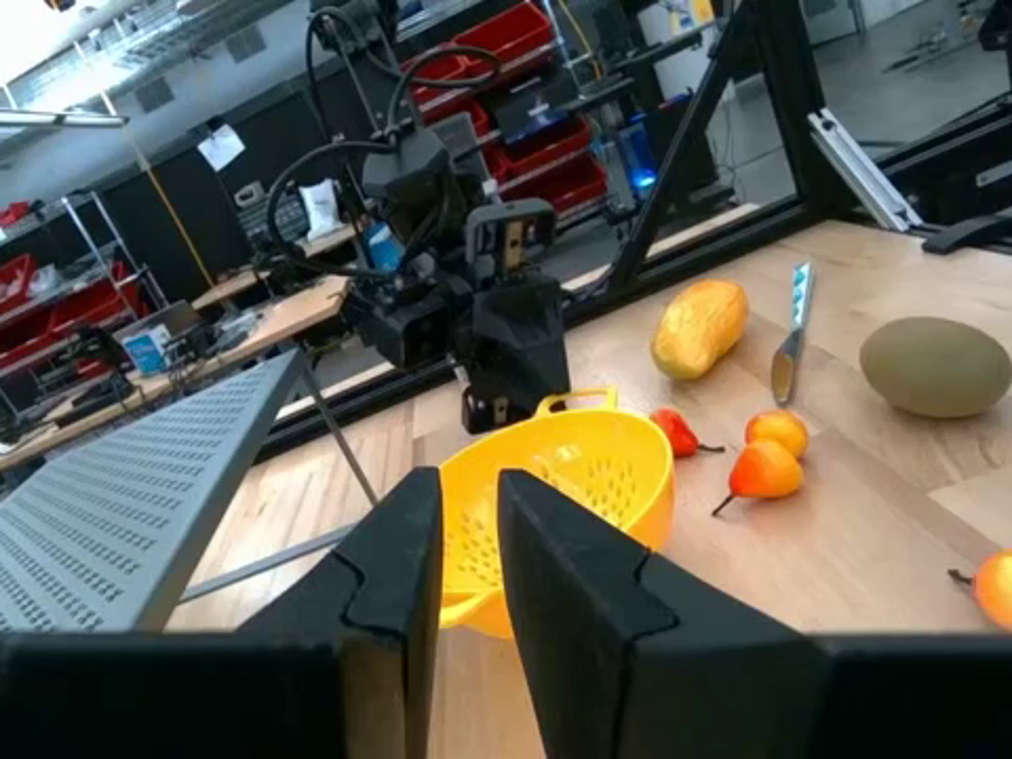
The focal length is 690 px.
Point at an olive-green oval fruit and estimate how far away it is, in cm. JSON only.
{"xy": [937, 365], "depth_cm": 34.7}
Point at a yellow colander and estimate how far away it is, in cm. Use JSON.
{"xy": [595, 450], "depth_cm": 38.9}
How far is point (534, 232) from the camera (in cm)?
43.7
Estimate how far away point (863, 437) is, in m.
0.38
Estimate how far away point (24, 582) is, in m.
0.30
